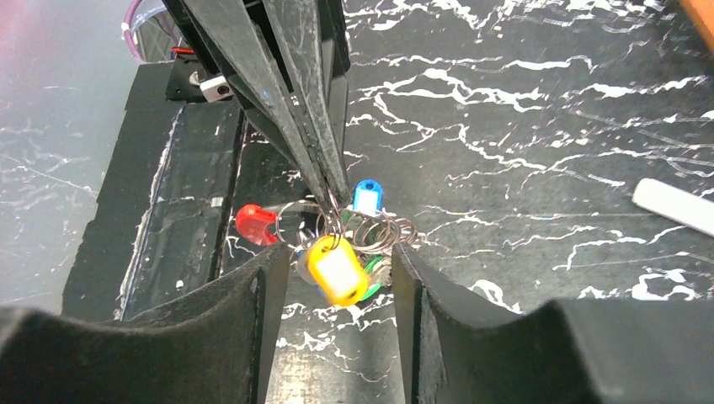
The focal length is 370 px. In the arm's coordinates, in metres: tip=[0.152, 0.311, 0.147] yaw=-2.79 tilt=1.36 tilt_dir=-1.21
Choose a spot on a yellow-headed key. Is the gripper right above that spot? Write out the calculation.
Yellow-headed key: pixel (335, 268)
Spot straight below the gripper: (339, 252)
Gap right in the picture ~ -0.001 m
Gap up in the picture ~ -0.007 m
Picture right, in the arm's axes = (cos(yaw), sin(yaw)) = (cos(-2.79), sin(-2.79)) = (-0.939, -0.344)
Picture up, in the arm's axes = (-sin(yaw), cos(yaw)) = (0.344, -0.939)
Move = gap right * picture right + gap up * picture up = -0.001 * (-0.939, -0.344) + (-0.007) * (0.344, -0.939) = (-0.001, 0.007) m
Goal = tip + move = (0.152, 0.311) + (-0.001, 0.007) = (0.151, 0.318) m
Distance to move = sqrt((-0.001)**2 + 0.007**2) = 0.007 m
Lined up (within 0.02 m)? 0.007 < 0.02, so yes
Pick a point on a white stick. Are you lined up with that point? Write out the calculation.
White stick: pixel (685, 208)
Spot straight below the gripper: (339, 252)
Gap right in the picture ~ 0.248 m
Gap up in the picture ~ 0.068 m
Picture right, in the arm's axes = (cos(yaw), sin(yaw)) = (cos(-2.79), sin(-2.79)) = (-0.939, -0.344)
Picture up, in the arm's axes = (-sin(yaw), cos(yaw)) = (0.344, -0.939)
Move = gap right * picture right + gap up * picture up = 0.248 * (-0.939, -0.344) + 0.068 * (0.344, -0.939) = (-0.209, -0.149) m
Goal = tip + move = (0.152, 0.311) + (-0.209, -0.149) = (-0.057, 0.162) m
Distance to move = sqrt((-0.209)**2 + (-0.149)**2) = 0.257 m
Lined up (within 0.02 m)? 0.257 >= 0.02, so no
